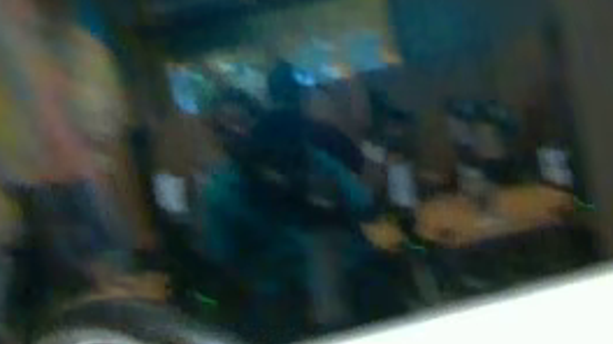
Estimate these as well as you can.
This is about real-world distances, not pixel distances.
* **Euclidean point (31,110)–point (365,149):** 33.5 centimeters
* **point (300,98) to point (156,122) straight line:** 15.2 centimeters
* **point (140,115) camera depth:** 80.3 centimeters
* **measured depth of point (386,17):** 80.8 centimeters
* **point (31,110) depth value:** 74.1 centimeters
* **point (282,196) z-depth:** 82.5 centimeters
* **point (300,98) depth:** 82.0 centimeters
